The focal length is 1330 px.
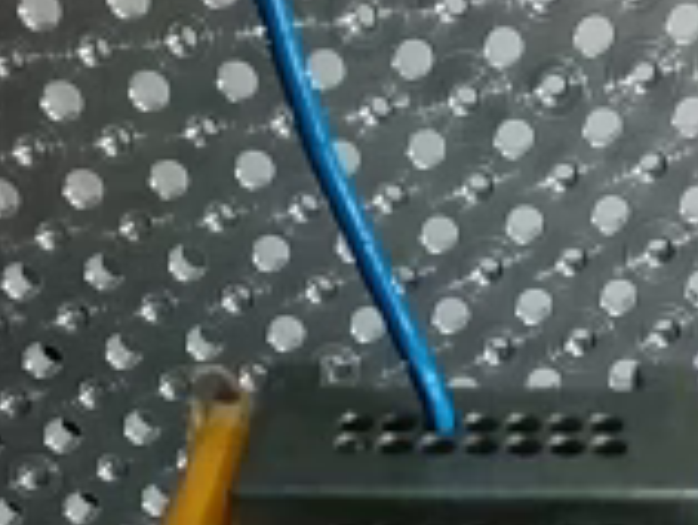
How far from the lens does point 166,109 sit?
0.31m

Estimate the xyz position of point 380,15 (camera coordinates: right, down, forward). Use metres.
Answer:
(0.007, -0.054, 0.298)

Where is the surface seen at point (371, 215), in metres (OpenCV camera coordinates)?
(0.005, -0.011, 0.311)

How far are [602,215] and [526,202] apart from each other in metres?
0.02

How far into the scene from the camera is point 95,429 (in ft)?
1.10

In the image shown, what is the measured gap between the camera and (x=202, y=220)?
1.039ft

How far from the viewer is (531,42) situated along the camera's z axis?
295mm

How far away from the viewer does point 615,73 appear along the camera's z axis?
294 millimetres

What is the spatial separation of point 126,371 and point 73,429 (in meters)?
0.02

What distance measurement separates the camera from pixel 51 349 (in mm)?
336

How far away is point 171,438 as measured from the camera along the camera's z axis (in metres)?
0.34

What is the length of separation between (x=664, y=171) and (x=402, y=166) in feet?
0.20

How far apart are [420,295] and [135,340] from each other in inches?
2.77

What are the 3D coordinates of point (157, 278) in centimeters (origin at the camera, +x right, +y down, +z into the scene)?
(-4.5, 0.4, 32.2)

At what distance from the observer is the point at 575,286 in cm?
31.0

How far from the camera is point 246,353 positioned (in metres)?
0.33
